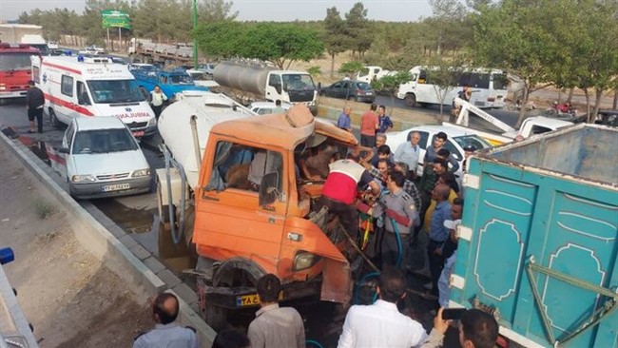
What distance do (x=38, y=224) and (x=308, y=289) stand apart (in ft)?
21.7

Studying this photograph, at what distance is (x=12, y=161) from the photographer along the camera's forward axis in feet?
44.2

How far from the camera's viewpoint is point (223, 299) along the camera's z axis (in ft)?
17.3

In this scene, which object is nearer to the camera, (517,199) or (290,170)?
(517,199)

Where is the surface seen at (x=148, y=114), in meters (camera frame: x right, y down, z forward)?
(-4.94, -1.83, 15.12)

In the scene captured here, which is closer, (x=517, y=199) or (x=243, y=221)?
(x=517, y=199)

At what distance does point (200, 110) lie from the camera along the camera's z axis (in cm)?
905

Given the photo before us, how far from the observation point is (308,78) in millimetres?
22484

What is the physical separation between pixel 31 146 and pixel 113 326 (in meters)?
11.2

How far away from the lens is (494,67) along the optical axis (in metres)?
18.5

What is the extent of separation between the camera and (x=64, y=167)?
10977mm

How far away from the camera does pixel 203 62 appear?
45.5 meters

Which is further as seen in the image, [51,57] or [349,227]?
[51,57]

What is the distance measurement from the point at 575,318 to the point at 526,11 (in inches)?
688

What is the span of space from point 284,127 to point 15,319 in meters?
3.23

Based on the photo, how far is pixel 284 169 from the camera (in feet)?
16.8

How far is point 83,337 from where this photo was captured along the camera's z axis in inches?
241

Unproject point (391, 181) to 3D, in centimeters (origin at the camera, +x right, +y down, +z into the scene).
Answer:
(104, 9, 620)

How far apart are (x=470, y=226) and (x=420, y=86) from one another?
24.6m

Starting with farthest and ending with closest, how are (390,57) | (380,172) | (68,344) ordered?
(390,57) → (380,172) → (68,344)

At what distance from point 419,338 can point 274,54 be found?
27367 mm

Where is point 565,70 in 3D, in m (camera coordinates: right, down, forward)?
(8.09, -3.26, 15.48)

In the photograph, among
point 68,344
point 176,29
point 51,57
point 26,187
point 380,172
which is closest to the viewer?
point 68,344
